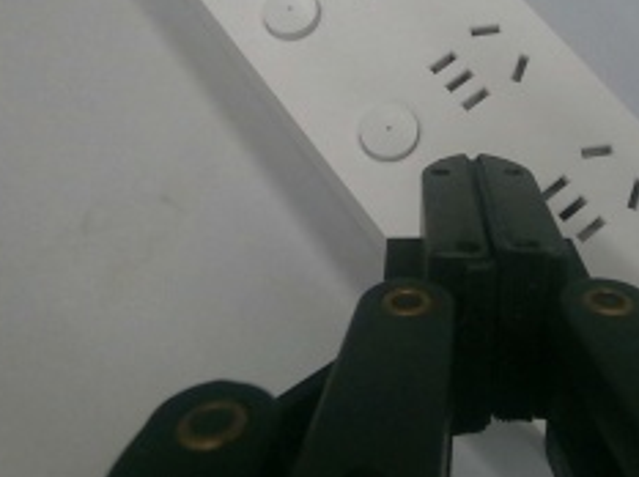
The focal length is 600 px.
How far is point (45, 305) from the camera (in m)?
0.164
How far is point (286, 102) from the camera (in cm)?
15.0
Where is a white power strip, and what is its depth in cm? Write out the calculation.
Pixel: (415, 69)
Edges: (338, 188), (530, 8)
Span in the image = sqrt((530 - 338)**2 + (188 - 8)**2) = 263 px
Physical span ~ 6.9 cm
Distance from the camera = focal length * physical span / span in the image = 600 * 6.9 / 263 = 15.7 cm
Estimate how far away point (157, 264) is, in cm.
16.8
